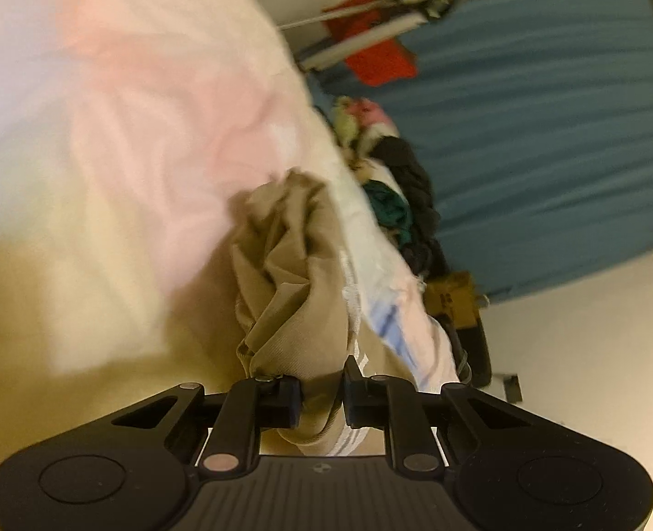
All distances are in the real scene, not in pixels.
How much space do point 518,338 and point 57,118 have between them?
223.0 cm

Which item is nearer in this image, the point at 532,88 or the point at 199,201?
the point at 199,201

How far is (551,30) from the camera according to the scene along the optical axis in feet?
3.411

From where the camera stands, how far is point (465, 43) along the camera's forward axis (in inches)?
47.35

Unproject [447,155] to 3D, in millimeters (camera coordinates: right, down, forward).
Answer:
(596, -546, 1563)

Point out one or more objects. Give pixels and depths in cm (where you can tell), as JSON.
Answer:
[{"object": "blue curtain", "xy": [549, 122], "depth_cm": 134.3}, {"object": "crumpled tan garment", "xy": [292, 283]}, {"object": "cardboard box", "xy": [452, 296], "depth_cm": 177.4}, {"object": "red cloth", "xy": [377, 49]}]

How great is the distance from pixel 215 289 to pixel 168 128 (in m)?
0.117

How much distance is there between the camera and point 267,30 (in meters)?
0.430

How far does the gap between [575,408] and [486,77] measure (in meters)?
1.717

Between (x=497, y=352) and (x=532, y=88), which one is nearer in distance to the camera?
(x=532, y=88)

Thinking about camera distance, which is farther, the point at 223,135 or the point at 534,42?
the point at 534,42

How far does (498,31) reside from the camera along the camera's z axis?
1.126 m

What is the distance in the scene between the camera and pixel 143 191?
17.6 centimetres

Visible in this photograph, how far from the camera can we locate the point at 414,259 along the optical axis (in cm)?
137.0

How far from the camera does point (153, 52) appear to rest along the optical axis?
0.203 metres

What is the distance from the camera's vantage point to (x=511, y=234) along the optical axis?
5.832 feet

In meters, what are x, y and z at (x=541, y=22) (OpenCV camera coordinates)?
(0.978, -1.114, 1.026)

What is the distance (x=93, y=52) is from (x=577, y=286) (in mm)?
2509
